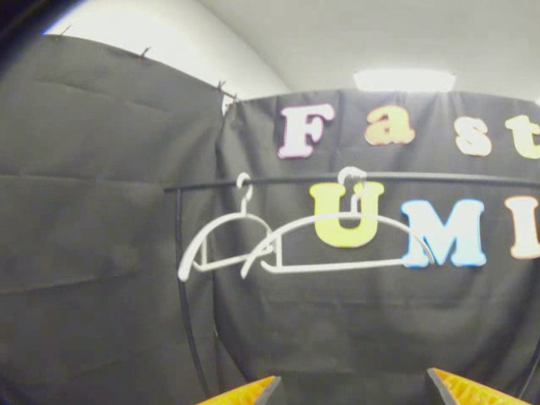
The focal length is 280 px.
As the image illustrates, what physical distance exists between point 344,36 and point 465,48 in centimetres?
121.1

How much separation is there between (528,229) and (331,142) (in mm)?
974

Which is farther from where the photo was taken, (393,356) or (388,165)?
(388,165)

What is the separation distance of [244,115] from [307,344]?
1312 millimetres

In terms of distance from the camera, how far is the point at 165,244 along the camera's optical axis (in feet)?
3.645

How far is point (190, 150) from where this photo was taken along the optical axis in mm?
1310

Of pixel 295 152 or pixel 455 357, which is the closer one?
pixel 455 357

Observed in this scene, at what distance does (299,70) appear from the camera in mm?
2993

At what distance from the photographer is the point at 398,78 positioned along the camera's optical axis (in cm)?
256.2

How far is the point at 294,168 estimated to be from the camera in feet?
4.126

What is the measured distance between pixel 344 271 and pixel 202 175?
857 millimetres

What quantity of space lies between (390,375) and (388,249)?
61.8 cm

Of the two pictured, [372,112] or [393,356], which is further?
[372,112]

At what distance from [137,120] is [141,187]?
340 mm

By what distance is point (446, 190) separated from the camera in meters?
0.901

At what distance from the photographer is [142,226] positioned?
1.034m

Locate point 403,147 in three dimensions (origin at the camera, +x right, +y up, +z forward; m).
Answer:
(0.560, 0.292, 1.058)

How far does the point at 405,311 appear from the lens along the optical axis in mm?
855

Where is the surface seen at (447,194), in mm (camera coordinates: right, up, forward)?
(683, 58, 895)

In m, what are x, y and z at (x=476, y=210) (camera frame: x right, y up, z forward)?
(0.776, -0.008, 0.815)

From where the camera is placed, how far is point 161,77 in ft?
3.881
